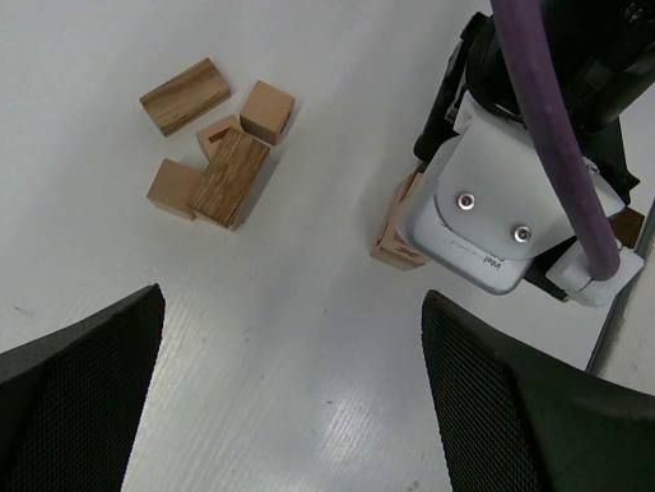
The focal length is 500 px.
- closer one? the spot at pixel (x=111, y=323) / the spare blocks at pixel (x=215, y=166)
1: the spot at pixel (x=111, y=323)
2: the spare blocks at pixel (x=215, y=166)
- 1
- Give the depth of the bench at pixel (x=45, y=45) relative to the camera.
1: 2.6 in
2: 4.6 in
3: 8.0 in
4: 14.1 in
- 4
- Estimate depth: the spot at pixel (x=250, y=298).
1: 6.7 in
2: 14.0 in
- 2
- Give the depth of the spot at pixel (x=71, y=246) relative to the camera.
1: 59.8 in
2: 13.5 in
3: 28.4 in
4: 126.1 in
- 2
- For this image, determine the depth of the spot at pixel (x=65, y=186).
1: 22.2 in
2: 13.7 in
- 2
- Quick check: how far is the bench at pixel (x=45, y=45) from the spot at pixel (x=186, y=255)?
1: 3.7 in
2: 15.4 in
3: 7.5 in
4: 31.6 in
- 3
